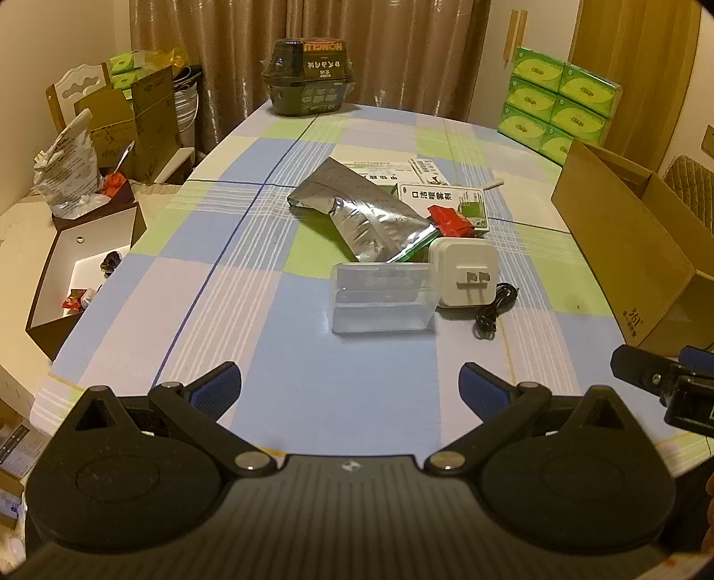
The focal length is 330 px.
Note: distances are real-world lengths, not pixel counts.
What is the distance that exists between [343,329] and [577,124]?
27.69 inches

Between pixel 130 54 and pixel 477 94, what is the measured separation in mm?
1508

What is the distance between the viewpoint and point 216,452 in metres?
0.061

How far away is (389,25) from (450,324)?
1.511m

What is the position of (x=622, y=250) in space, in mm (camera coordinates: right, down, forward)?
(329, -41, 305)

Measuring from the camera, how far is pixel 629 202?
0.288m

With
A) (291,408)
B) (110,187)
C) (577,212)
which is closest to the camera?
(291,408)

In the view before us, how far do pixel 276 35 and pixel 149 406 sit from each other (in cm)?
161.3

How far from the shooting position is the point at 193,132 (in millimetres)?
1363

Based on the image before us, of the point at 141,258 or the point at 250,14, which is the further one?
the point at 250,14

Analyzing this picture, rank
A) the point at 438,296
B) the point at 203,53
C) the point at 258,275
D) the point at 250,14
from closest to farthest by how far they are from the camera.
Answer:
the point at 438,296
the point at 258,275
the point at 250,14
the point at 203,53

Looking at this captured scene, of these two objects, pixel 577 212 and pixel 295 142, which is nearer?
pixel 577 212

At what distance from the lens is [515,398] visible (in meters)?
0.092

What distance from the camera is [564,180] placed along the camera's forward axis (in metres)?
0.451

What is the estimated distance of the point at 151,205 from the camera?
33.19 inches

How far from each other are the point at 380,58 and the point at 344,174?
1339mm

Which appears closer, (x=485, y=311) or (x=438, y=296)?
(x=438, y=296)

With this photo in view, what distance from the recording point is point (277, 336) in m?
0.267

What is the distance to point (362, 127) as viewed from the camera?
62.7 centimetres

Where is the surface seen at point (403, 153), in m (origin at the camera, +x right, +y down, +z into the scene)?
(0.091, -0.228, 0.547)

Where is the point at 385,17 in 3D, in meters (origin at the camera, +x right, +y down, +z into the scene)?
(0.154, -1.216, 1.156)

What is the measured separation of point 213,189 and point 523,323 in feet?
1.370

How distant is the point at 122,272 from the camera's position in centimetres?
30.0
